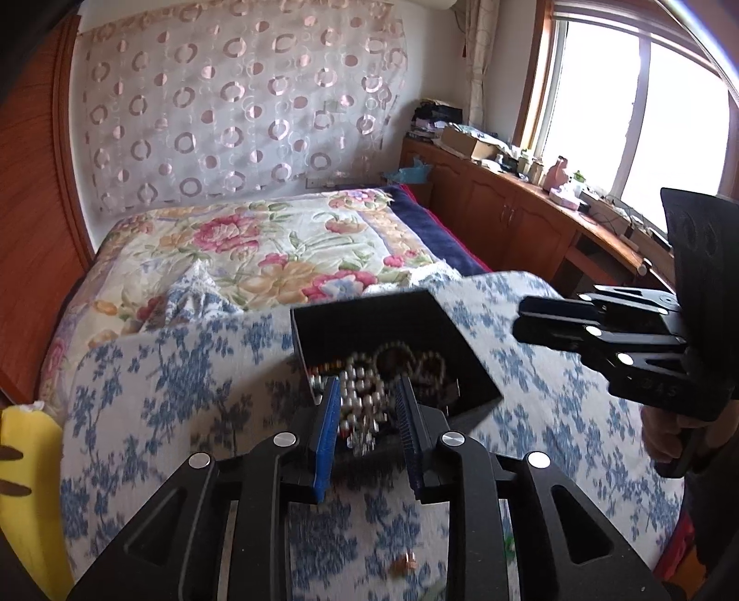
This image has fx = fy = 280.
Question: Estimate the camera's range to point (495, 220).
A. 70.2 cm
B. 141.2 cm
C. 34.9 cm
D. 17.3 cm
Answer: B

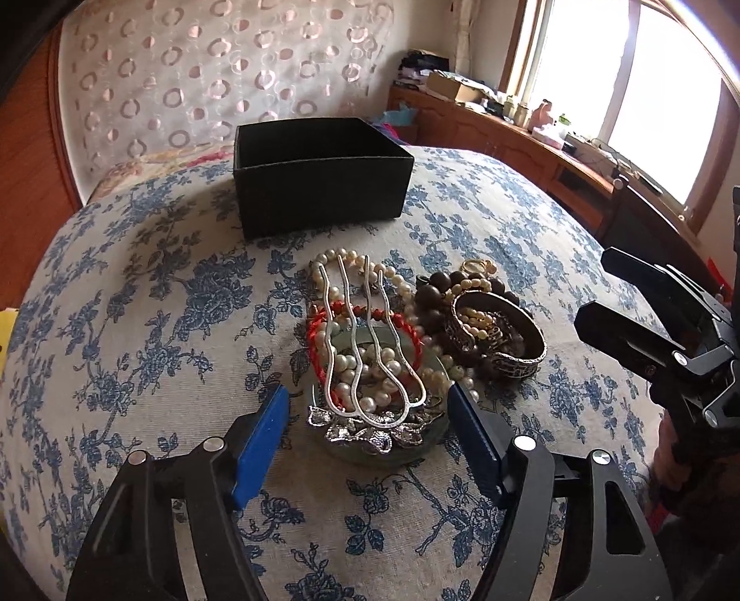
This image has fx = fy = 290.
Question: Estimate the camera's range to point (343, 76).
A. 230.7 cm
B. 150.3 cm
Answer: B

